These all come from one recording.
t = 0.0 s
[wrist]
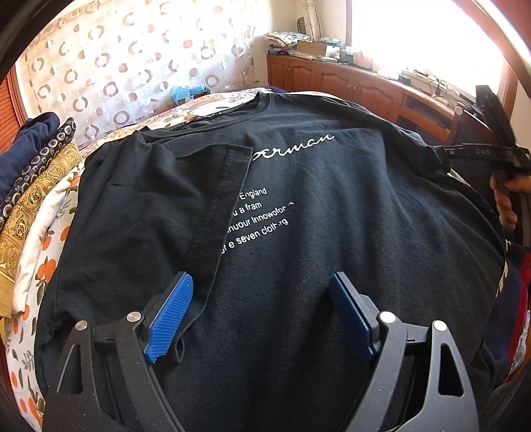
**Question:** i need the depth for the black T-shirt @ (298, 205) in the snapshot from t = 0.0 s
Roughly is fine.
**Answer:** Estimated at 150 mm.

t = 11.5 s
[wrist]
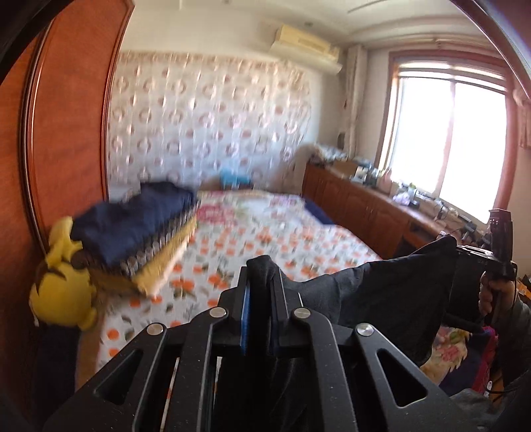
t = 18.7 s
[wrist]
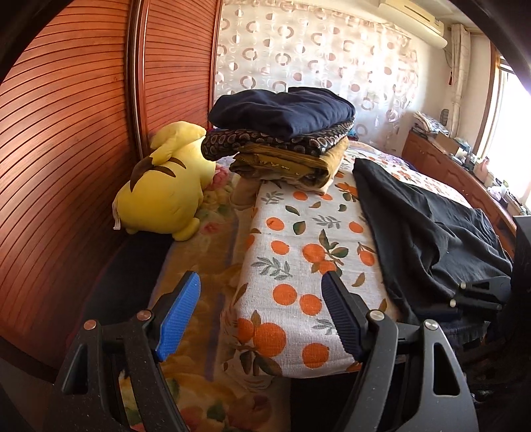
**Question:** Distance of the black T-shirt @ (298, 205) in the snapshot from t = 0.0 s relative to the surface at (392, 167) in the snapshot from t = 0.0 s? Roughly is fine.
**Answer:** Close to 129 mm.

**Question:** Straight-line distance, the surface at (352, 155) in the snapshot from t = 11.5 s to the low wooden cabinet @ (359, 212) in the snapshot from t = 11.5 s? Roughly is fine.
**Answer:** Estimated: 804 mm.

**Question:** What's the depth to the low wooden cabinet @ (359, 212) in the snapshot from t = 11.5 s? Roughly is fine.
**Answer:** Maybe 1708 mm.

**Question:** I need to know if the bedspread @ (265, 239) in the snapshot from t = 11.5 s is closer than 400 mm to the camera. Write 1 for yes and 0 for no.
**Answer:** 0

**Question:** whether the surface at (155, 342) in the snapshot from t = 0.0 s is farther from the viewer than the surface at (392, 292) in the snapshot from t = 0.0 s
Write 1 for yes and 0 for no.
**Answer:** 0

